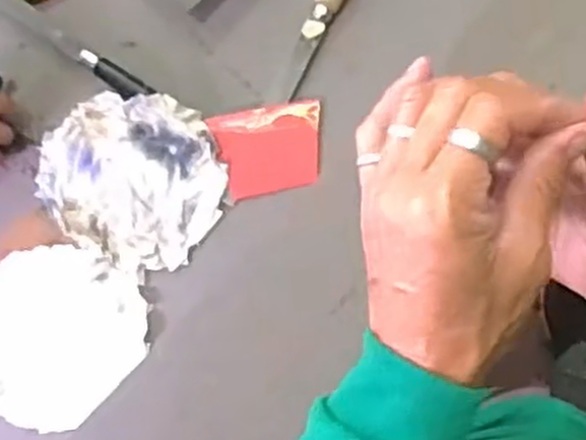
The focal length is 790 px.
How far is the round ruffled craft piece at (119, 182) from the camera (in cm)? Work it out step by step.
Opposite edges: (34, 180), (228, 180)
Actual size ≈ 19.5 cm
Size in the image = 228 - 34 = 194 px
Distance from the camera = focal length · actual size / size in the image = 790 · 19.5 / 194 = 79.4 cm
